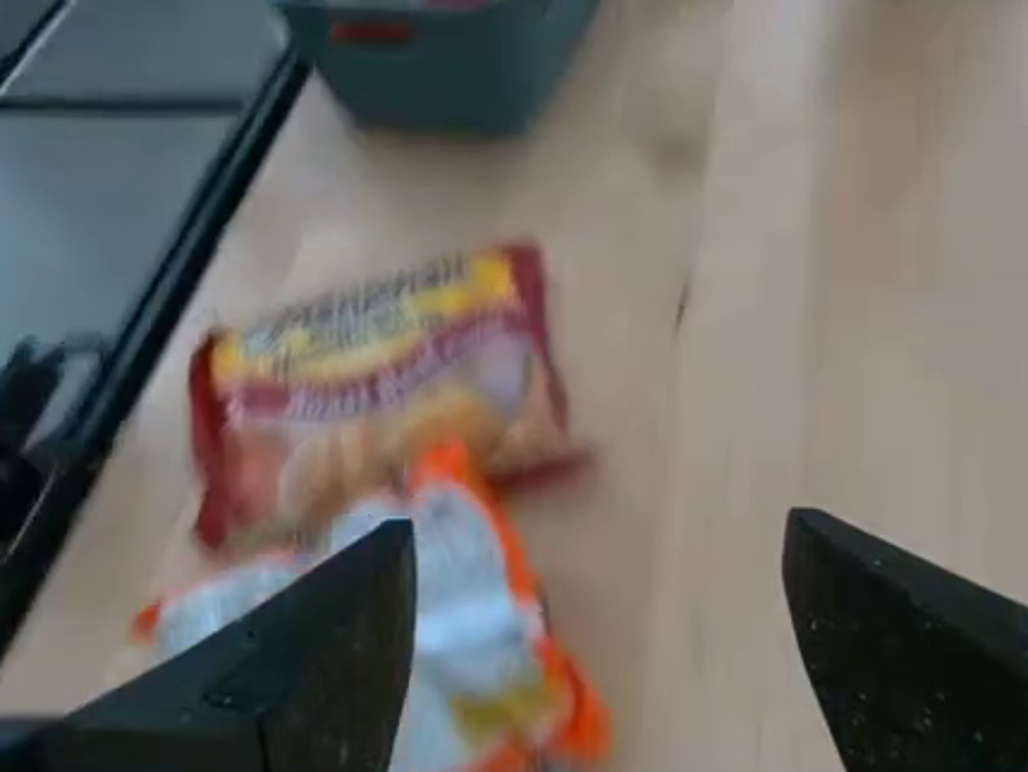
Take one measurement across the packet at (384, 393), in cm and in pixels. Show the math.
Real span ≈ 14.5 cm
Endpoints: (193, 445), (549, 349)
Span in pixels = √((549 − 193)² + (445 − 349)²) = 369 px
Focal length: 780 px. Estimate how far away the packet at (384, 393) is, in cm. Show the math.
Distance = focal length × real span ÷ span in pixels = 780 × 14.5 ÷ 369 = 30.7 cm
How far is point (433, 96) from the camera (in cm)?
37.7
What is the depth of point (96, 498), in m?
0.318
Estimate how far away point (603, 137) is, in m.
0.375
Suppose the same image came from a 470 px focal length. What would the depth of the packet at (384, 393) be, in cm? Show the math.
Distance = focal length × real span ÷ span in pixels = 470 × 14.5 ÷ 369 = 18.5 cm
